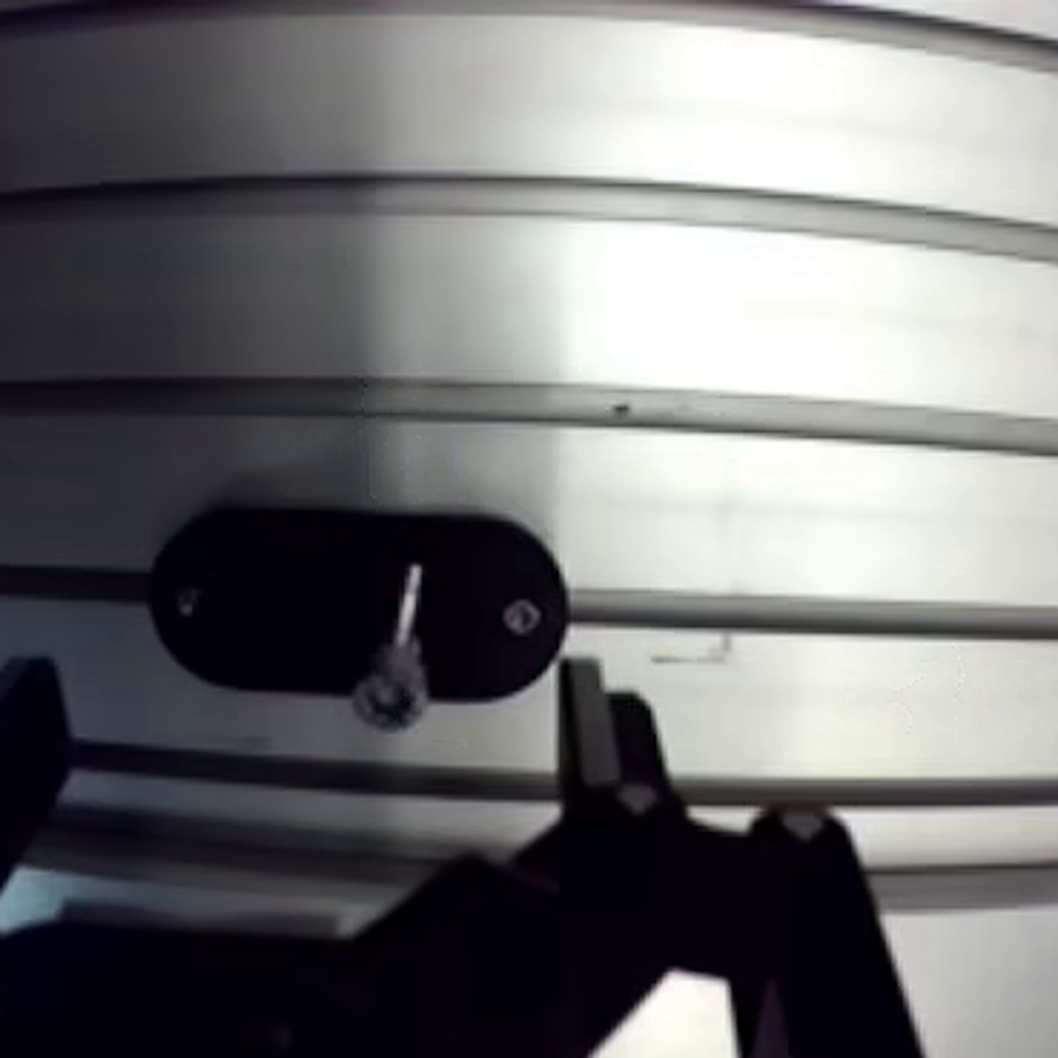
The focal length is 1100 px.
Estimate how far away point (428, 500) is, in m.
0.268
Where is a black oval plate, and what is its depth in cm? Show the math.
Pixel: (276, 586)
Endpoints: (149, 595), (565, 613)
Size in the image = sqrt((565 - 149)^2 + (613 - 595)^2) = 416 px
Physical size: about 10.3 cm
Depth = focal length * physical size / size in the image = 1100 * 10.3 / 416 = 27.2 cm
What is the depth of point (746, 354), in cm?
25.5
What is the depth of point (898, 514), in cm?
26.4
